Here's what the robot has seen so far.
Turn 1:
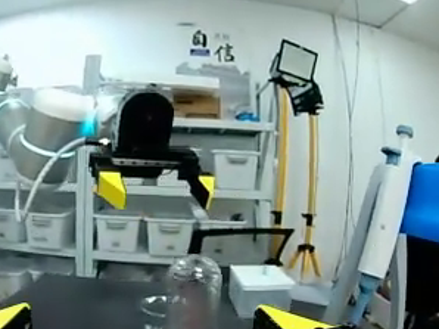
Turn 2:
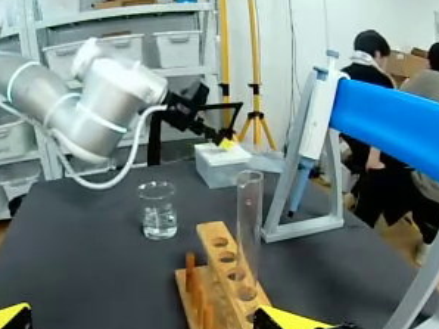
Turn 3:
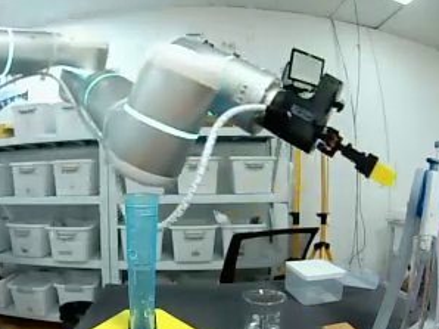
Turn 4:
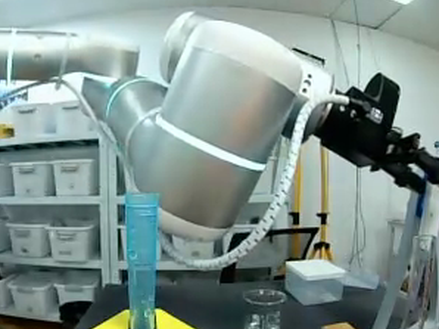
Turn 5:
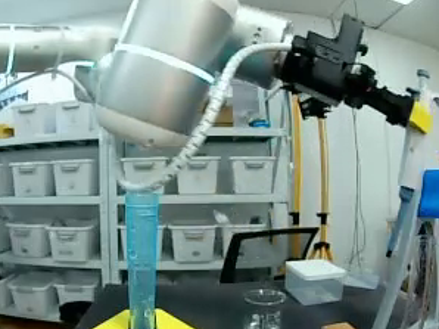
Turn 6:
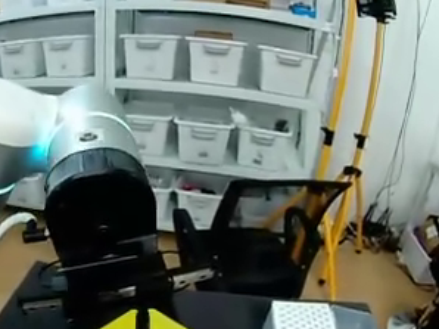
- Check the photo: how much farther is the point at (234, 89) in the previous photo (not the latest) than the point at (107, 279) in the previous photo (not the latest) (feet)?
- About 2.5 feet
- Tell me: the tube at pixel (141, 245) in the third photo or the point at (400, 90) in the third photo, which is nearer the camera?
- The tube at pixel (141, 245) in the third photo
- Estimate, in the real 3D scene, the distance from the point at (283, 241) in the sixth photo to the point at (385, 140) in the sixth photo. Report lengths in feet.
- About 5.0 feet
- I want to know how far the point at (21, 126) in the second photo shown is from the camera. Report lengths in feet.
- About 5.4 feet
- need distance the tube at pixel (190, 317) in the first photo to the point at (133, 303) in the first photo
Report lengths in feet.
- About 1.6 feet
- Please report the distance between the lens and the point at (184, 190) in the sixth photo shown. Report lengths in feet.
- About 6.0 feet
